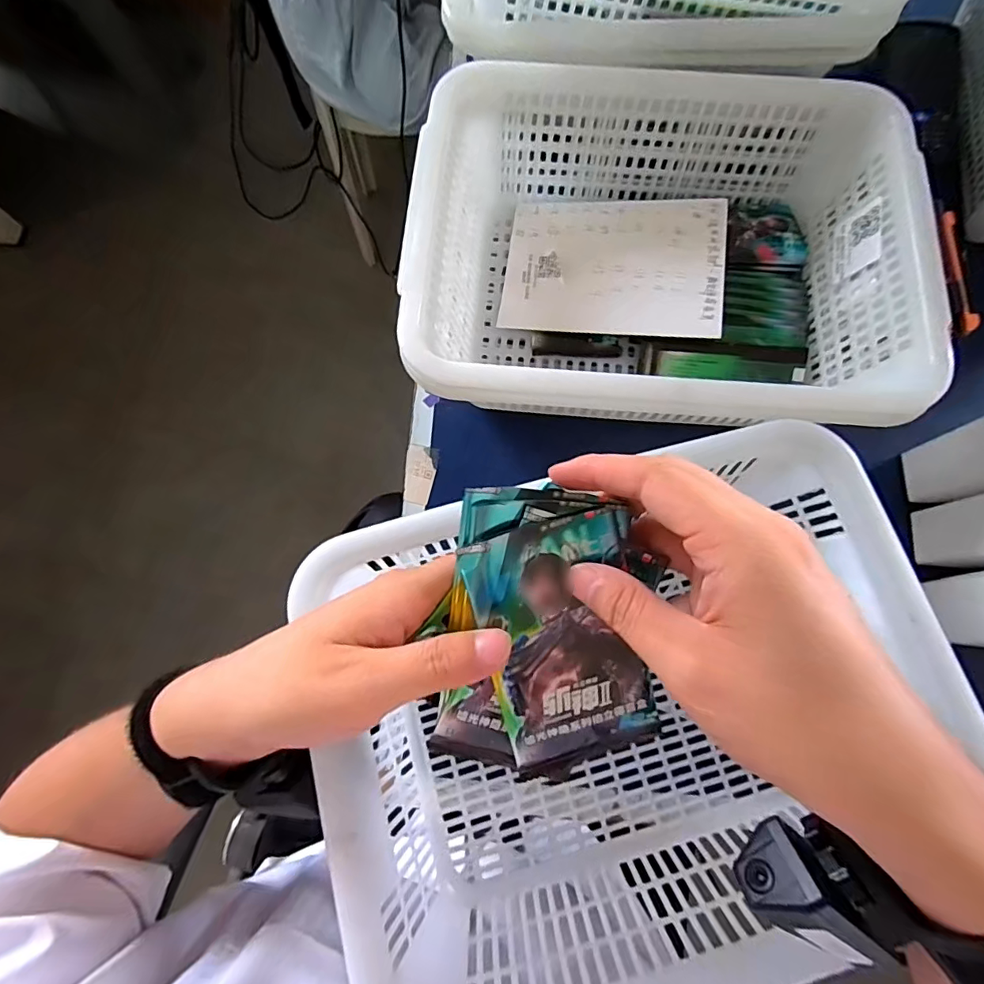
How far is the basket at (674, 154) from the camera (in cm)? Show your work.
Endpoints: (400, 250), (945, 277)
Physical size ≈ 42.2 cm
Apparent size = √((945 - 400)² + (277 - 250)²) = 546 px
Focal length ≈ 500 px
Depth = focal length · physical size / apparent size = 500 · 42.2 / 546 = 38.6 cm
